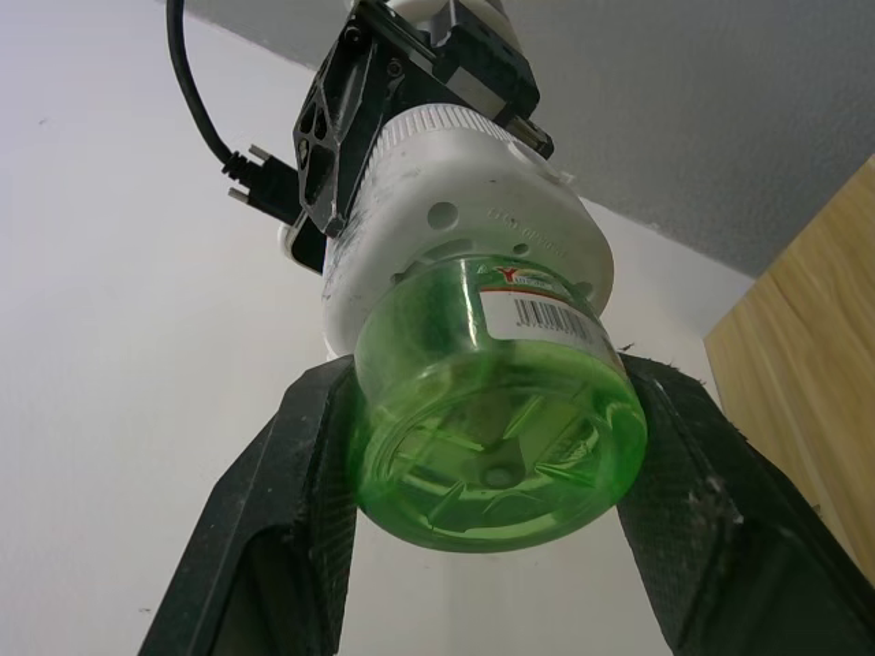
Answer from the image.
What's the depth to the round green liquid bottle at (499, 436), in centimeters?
7.4 centimeters
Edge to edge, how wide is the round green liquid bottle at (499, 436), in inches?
1.5 inches
